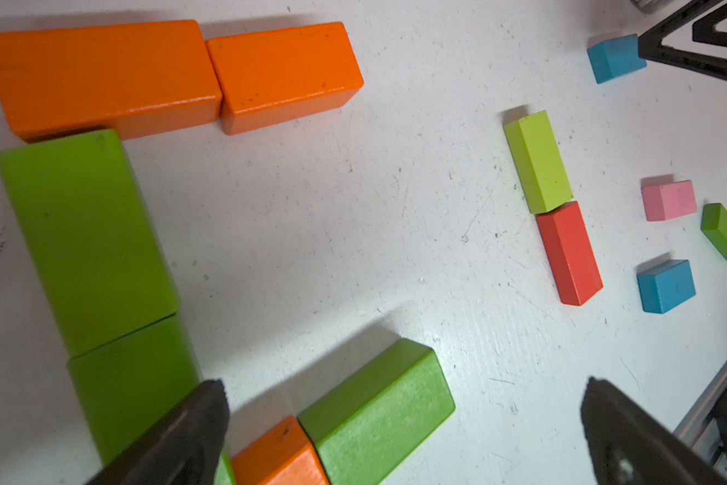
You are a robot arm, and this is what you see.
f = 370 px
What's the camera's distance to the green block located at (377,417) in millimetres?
147
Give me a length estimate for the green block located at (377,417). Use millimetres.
58
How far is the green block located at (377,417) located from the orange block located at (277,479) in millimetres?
40
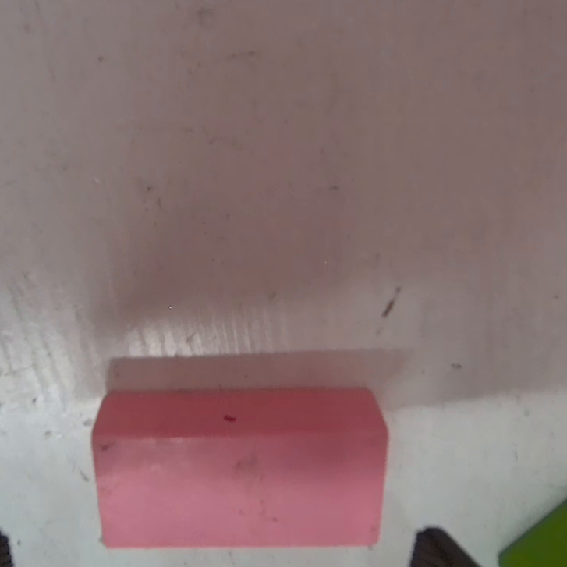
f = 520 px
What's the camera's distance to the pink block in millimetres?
110
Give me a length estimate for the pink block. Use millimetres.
61
